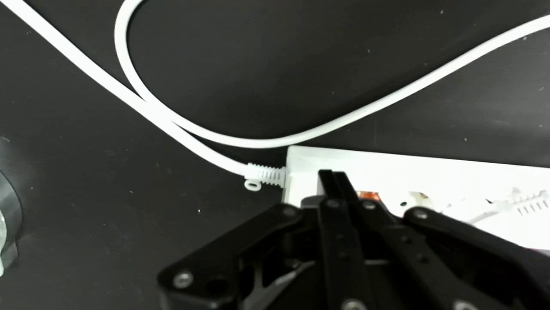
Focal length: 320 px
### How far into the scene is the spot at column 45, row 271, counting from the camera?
33 centimeters.

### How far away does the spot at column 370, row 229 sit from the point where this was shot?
11 centimeters.

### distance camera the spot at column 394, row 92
21 centimeters.

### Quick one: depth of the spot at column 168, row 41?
20 centimeters.

